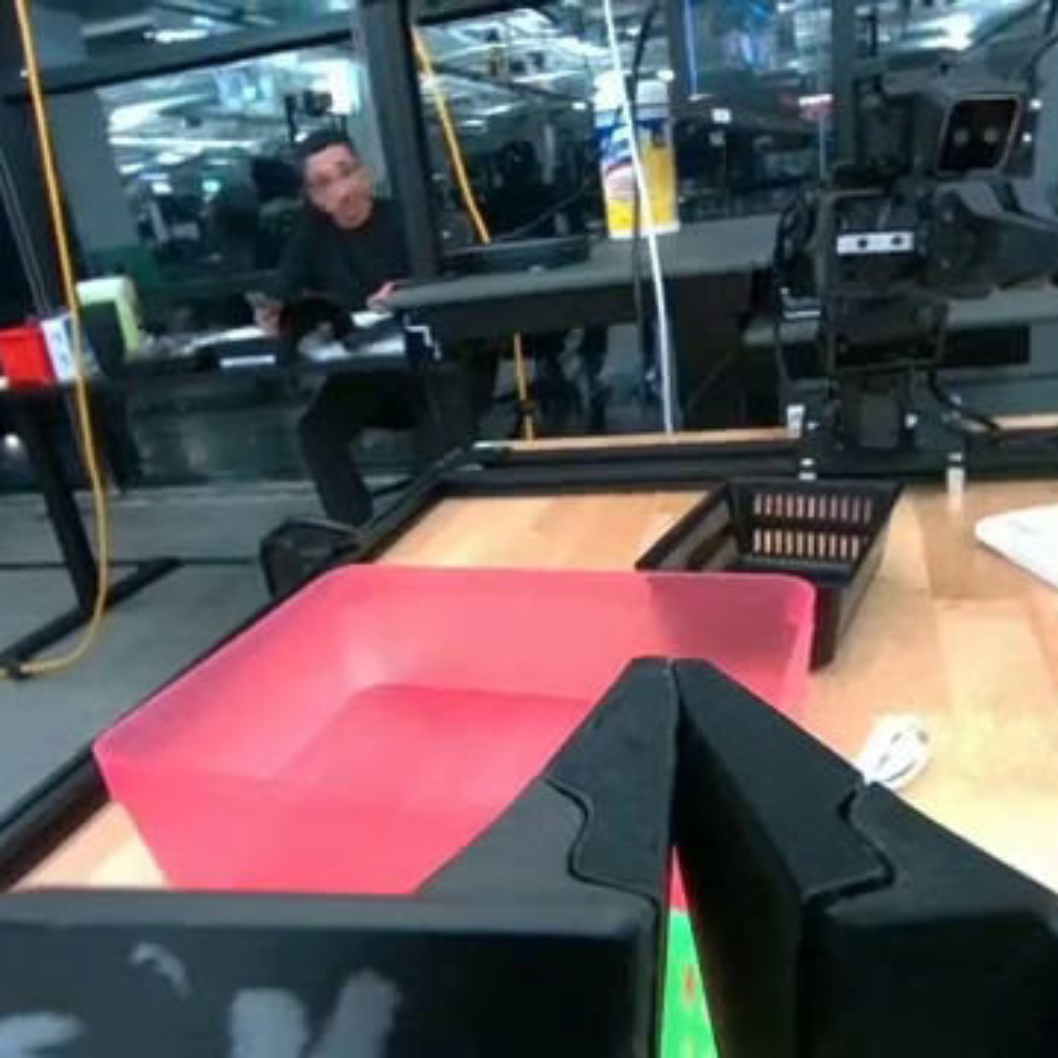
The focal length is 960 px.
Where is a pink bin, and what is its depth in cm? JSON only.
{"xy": [492, 656], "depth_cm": 49.1}
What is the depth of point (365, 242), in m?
2.239
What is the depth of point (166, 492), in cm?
423.9
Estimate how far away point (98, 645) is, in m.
2.827
